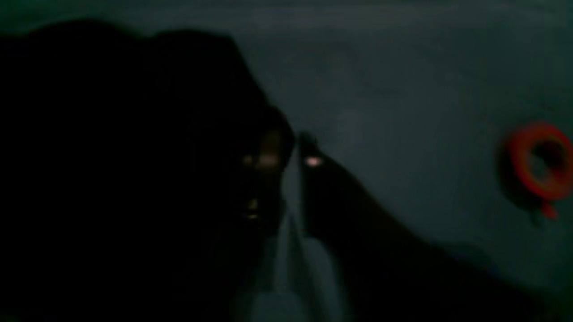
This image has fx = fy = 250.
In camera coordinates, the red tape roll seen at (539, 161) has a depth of 6.7 inches.
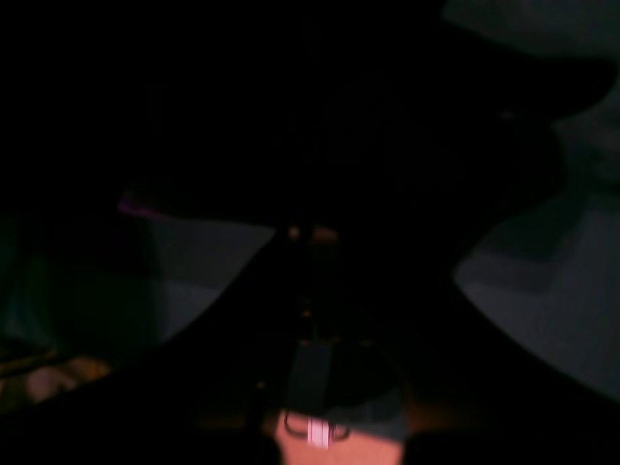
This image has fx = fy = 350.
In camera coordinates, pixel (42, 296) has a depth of 10.3 inches.
